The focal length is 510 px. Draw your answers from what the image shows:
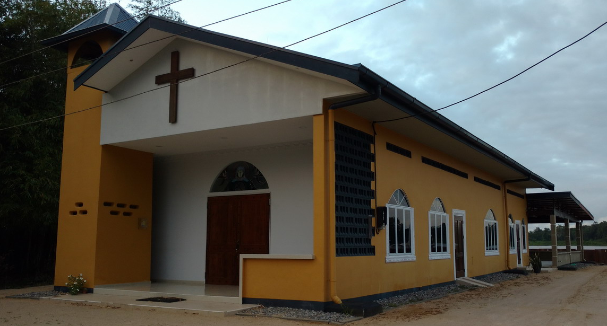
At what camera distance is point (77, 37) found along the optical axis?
12457 mm

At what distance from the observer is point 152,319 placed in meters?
8.07

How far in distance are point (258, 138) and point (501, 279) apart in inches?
399

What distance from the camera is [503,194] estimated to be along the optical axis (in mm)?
20309

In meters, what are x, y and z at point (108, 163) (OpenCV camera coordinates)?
(-4.47, 0.01, 11.78)

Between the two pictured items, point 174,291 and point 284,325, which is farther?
point 174,291

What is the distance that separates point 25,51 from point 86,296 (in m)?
9.30

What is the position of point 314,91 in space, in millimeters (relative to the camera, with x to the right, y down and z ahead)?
(194, -1237, 8920)

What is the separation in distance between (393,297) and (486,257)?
312 inches

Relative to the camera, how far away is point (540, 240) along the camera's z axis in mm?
67367

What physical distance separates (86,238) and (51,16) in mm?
8801

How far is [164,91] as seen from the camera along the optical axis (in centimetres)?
1077

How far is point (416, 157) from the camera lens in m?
12.7

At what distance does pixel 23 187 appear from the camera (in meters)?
13.9

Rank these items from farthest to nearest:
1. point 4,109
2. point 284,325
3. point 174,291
point 4,109 > point 174,291 > point 284,325

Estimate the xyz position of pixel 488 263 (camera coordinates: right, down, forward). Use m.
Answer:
(6.28, 3.41, 17.44)

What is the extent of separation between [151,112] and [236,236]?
354 cm

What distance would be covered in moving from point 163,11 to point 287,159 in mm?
15694

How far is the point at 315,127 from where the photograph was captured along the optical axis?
8.89 meters

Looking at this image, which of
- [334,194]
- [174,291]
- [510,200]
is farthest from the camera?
[510,200]

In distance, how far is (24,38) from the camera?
16.1m

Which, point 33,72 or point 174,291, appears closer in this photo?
point 174,291

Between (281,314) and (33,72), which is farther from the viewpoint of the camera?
(33,72)
